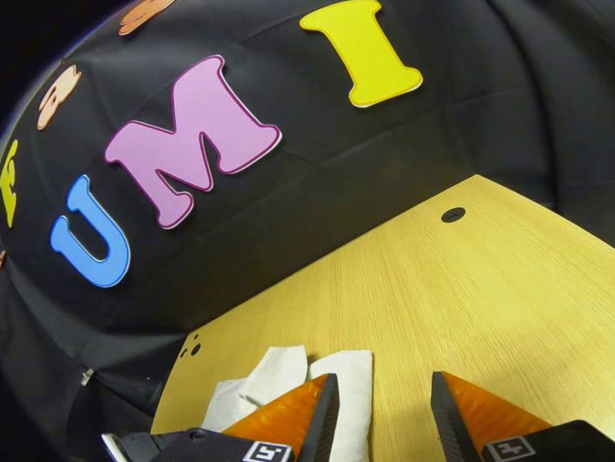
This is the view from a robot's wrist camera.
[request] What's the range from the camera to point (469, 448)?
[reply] 5.2 cm
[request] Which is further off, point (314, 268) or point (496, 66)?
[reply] Point (314, 268)
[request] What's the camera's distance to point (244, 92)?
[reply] 46.6 cm
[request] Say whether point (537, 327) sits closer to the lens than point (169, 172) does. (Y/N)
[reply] Y
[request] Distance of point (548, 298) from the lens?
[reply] 20.9 cm
